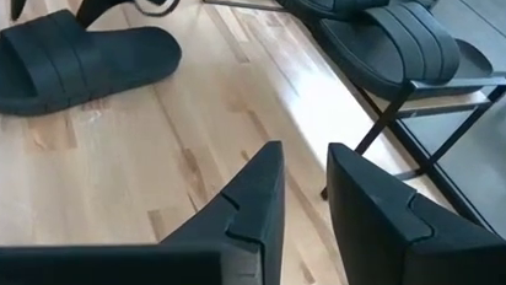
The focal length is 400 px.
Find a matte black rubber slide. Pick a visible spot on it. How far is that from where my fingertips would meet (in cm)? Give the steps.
Where the fingertips would meet: at (316, 156), depth: about 10.9 cm
Matte black rubber slide: at (53, 65), depth: about 37.9 cm
Forward = object depth - fingertip depth = 37.9 - 10.9 = 27.0 cm
Right of the fingertips: about -22.3 cm
Down from the fingertips: about -4.0 cm
Total distance = sqrt(forward^2 + right^2 + down^2) = sqrt(27.0^2 + (-22.3)^2 + (-4.0)^2) = 35.2 cm
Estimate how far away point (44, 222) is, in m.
0.318
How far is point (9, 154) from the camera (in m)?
0.347
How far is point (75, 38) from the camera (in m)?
0.404
